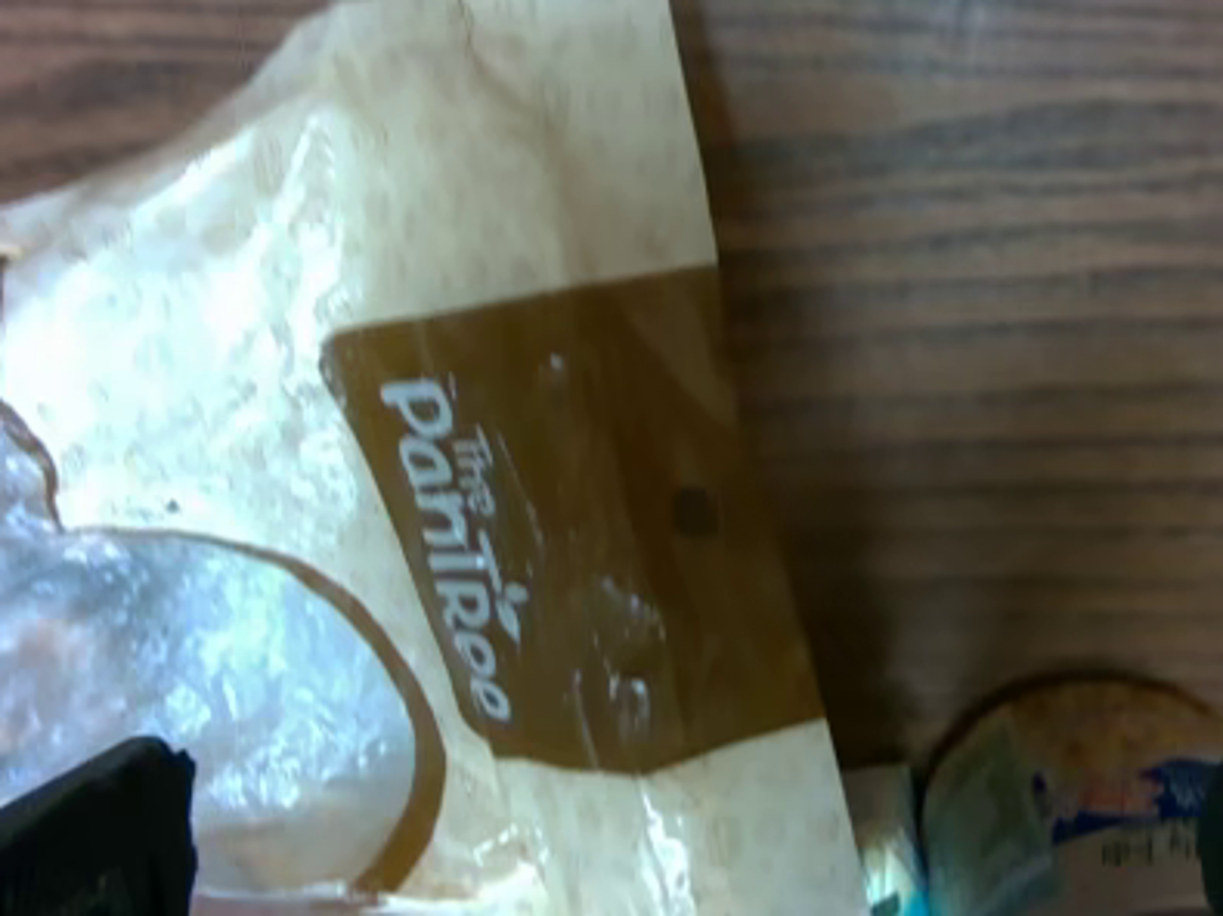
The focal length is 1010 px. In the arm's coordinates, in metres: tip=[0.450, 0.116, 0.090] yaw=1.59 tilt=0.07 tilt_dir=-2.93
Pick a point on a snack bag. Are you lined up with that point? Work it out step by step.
Snack bag: at (246, 475)
Going straight down, the gripper lands at: (727, 552)
Gap right in the image ≈ -0.074 m
Gap up in the image ≈ 0.005 m
Image right, in the arm's axes = (cos(yaw), sin(yaw)) = (cos(1.59), sin(1.59)) = (-0.019, 1.000)
Image up, in the arm's axes = (-sin(yaw), cos(yaw)) = (-1.000, -0.019)
Move = gap right × image right + gap up × image up = -0.074 × (-0.019, 1.000) + 0.005 × (-1.000, -0.019) = (-0.004, -0.074) m
Target = tip + move = (0.450, 0.116) + (-0.004, -0.074) = (0.446, 0.042) m
Length of the move = √((-0.004)² + (-0.074)²) = 0.074 m
Lined up (within 0.02 m)? 0.074 ≥ 0.02, so no
